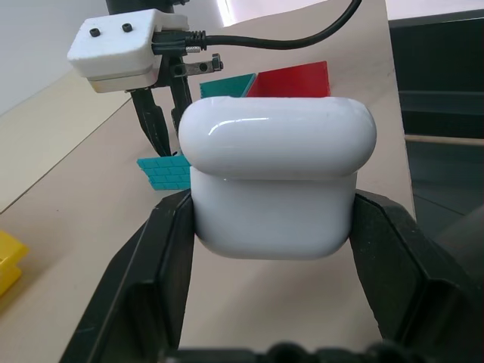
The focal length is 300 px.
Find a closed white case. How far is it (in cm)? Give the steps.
Location: (275, 186)
Opposite edges: (190, 178), (356, 178)
Span in pixels = 356 − 190 = 166 px
True span ≈ 4.8 cm
Depth = focal length × true span / span in pixels = 300 × 4.8 / 166 = 8.7 cm
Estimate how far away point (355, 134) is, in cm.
7.0
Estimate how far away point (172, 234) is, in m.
0.072
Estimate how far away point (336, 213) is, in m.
0.085
